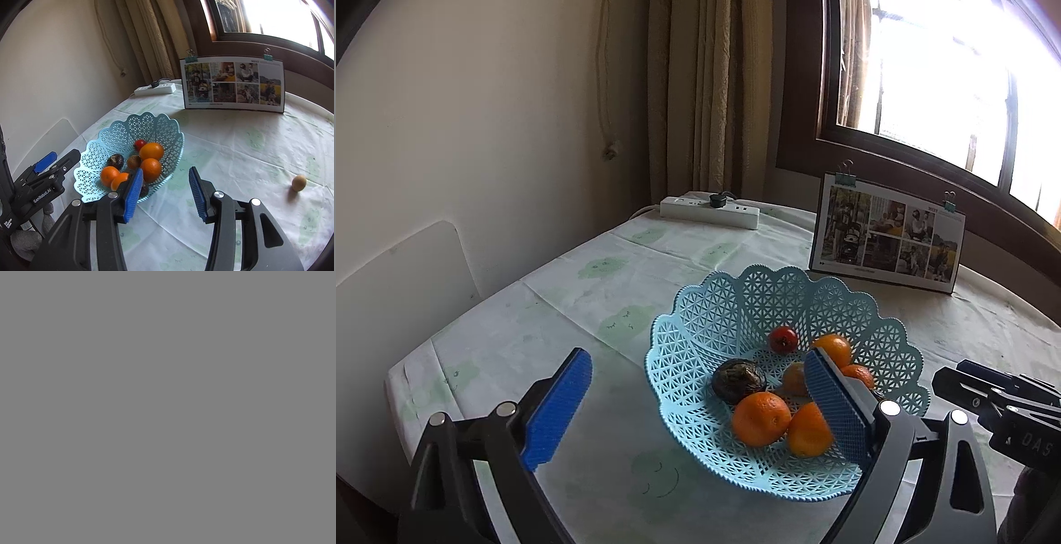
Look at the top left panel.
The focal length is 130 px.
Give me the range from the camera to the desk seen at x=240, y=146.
The depth at the desk seen at x=240, y=146 is 21cm.
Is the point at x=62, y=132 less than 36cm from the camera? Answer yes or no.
no
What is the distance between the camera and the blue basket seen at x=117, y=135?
The blue basket seen at x=117, y=135 lies at roughly 29cm from the camera.
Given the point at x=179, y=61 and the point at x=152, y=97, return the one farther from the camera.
For the point at x=179, y=61 versus the point at x=152, y=97, the deeper object is the point at x=152, y=97.
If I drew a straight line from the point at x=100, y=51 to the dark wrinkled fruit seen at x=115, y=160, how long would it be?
The Euclidean distance from the point at x=100, y=51 to the dark wrinkled fruit seen at x=115, y=160 measures 75cm.
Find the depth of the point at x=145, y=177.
The point at x=145, y=177 has a depth from the camera of 18cm.
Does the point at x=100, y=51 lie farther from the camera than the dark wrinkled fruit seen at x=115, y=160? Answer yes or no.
yes
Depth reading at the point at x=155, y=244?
The range from the camera to the point at x=155, y=244 is 13cm.
